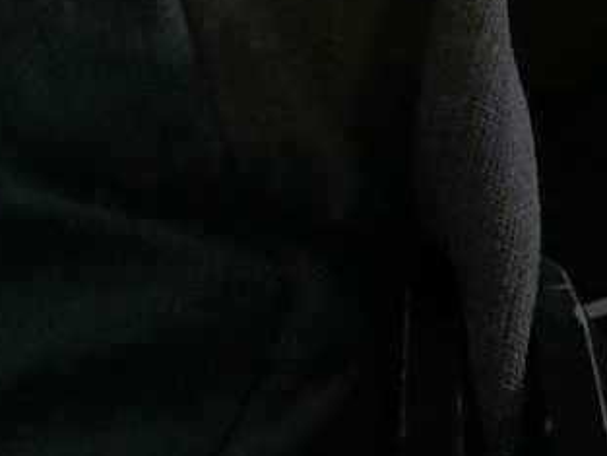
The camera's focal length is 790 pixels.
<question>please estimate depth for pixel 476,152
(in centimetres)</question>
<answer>Relative to the camera, pixel 476,152 sits at a depth of 8cm.</answer>
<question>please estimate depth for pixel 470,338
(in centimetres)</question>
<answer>Relative to the camera, pixel 470,338 sits at a depth of 7cm.</answer>
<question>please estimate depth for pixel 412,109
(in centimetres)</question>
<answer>Relative to the camera, pixel 412,109 sits at a depth of 10cm.</answer>
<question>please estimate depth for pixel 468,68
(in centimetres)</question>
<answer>Relative to the camera, pixel 468,68 sits at a depth of 8cm.</answer>
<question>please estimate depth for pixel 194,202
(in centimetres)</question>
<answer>Relative to the camera, pixel 194,202 sits at a depth of 10cm.</answer>
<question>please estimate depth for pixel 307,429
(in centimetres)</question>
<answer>Relative to the camera, pixel 307,429 sits at a depth of 9cm.</answer>
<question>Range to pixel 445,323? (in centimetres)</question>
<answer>The depth of pixel 445,323 is 8cm.</answer>
